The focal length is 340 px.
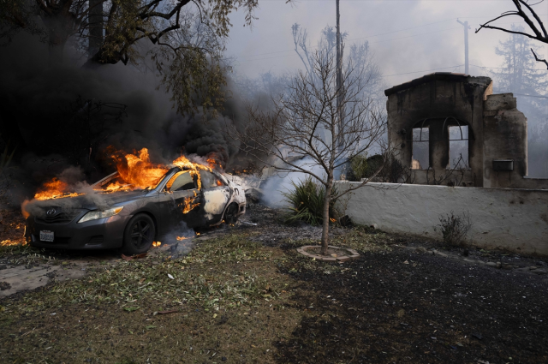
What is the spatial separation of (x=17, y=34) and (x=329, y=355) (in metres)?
13.1

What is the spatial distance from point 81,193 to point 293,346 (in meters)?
4.65

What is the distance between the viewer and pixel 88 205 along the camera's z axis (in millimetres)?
5207

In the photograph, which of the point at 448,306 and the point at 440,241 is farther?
the point at 440,241

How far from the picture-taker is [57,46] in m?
10.8

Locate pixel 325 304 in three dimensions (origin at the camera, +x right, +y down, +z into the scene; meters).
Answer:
(0.56, 1.33, 3.72)

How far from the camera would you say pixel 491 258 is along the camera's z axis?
5.70 meters

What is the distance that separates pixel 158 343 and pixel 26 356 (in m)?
0.96

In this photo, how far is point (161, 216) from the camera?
606 centimetres

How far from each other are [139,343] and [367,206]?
617 centimetres

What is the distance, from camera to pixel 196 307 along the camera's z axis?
11.8 feet

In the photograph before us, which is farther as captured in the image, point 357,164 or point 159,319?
point 357,164

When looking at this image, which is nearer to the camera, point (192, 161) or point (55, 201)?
point (55, 201)

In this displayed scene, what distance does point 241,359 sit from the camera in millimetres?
2670

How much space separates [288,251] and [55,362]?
3.90 meters

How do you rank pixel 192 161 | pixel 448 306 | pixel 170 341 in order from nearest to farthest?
pixel 170 341, pixel 448 306, pixel 192 161

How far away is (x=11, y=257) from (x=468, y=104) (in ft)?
40.0

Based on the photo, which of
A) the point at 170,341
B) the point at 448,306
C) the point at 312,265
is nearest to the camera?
the point at 170,341

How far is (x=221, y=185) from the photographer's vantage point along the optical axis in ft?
25.5

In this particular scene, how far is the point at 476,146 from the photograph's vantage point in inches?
429

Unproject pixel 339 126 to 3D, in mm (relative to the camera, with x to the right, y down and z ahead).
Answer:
(1246, -1058, 6535)

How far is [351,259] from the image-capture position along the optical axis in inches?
216

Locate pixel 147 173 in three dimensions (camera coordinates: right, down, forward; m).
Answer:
(-2.53, -0.17, 6.89)
